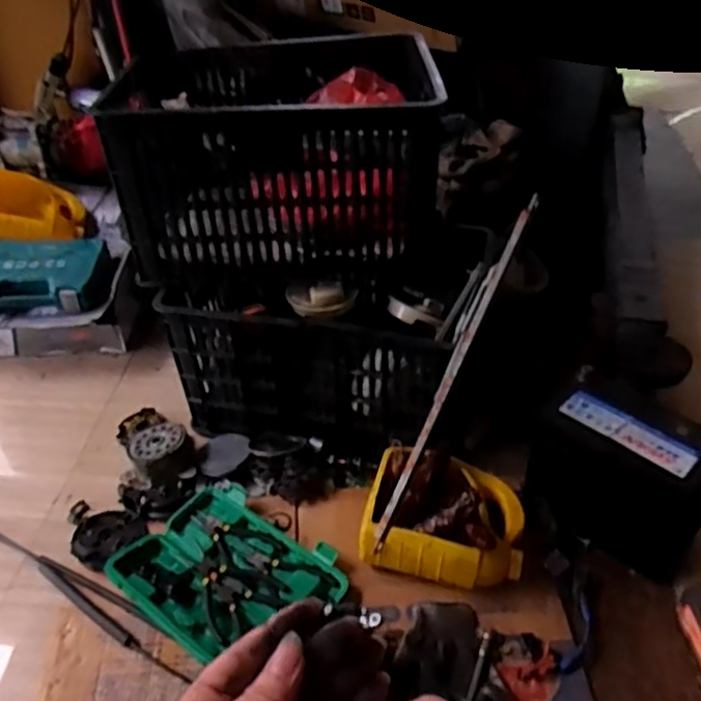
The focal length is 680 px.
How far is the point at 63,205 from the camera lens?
5.232ft

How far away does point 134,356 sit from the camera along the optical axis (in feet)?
4.79

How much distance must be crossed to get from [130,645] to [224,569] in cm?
15.5

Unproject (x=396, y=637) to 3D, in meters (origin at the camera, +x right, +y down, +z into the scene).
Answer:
(0.060, 0.375, 0.892)

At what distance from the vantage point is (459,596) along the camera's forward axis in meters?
0.96

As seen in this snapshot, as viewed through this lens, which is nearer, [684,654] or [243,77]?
[684,654]

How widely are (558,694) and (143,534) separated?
63.4cm

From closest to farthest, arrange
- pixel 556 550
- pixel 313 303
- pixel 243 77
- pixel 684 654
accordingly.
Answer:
1. pixel 684 654
2. pixel 556 550
3. pixel 313 303
4. pixel 243 77

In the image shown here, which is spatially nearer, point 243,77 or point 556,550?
point 556,550

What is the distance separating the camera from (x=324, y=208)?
104.4 cm

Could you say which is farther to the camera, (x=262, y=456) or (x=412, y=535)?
(x=262, y=456)

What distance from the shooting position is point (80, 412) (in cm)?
136.1

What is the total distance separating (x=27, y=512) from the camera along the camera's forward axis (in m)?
1.16

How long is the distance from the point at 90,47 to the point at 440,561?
159.4cm

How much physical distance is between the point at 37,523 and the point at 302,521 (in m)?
0.44

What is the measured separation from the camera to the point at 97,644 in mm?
926

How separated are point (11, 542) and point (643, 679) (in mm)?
932

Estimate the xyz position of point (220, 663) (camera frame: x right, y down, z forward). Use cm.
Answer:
(-6.2, 14.9, 32.6)

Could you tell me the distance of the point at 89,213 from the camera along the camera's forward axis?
1624mm

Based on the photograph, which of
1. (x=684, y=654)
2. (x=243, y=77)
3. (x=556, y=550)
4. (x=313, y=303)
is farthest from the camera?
(x=243, y=77)

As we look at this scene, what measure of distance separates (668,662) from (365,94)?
0.93 m

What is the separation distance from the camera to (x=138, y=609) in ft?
3.10

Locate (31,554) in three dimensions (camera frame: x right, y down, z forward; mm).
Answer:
(-492, 314, 1053)
